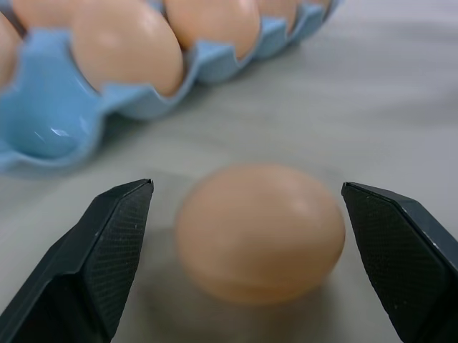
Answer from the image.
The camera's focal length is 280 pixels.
Do you know how wide the egg at <260, 228> is? [cm] Number only.

5.1

